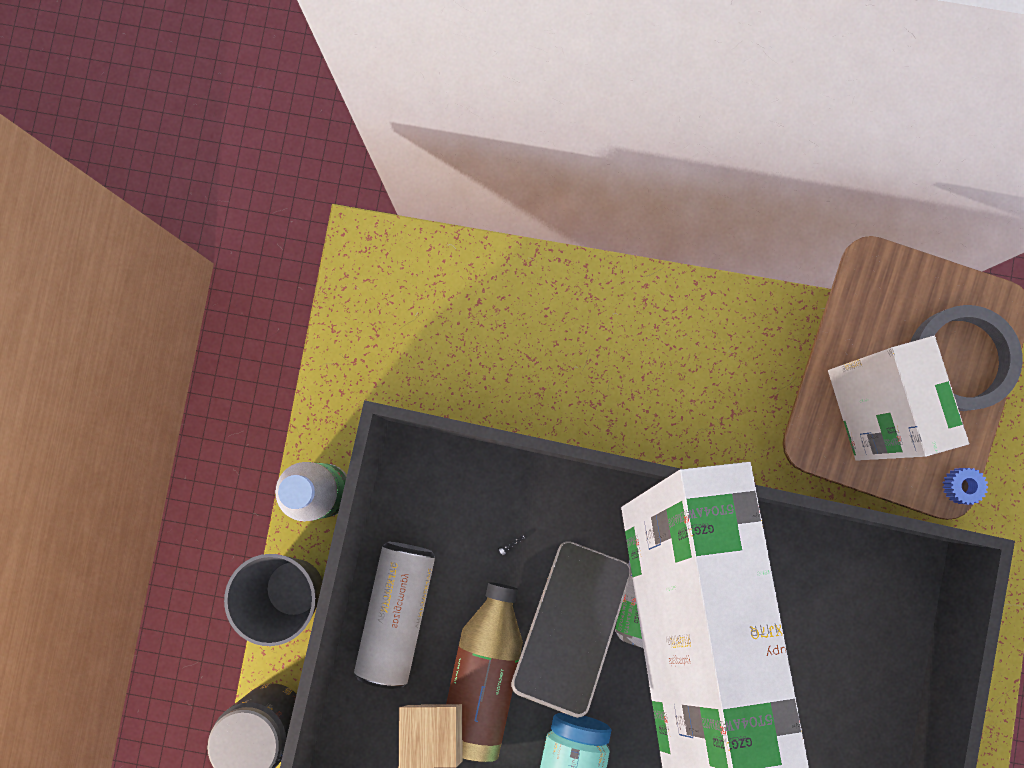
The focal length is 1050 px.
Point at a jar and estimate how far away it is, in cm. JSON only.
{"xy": [253, 729], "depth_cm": 93.4}
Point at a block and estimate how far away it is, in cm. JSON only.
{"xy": [430, 736], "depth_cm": 93.5}
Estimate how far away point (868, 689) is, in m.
1.04
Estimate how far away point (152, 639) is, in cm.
165.7
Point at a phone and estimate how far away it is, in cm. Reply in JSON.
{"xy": [572, 629], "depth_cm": 94.3}
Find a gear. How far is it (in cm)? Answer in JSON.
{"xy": [973, 485], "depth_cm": 98.0}
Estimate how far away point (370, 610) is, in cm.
101.4
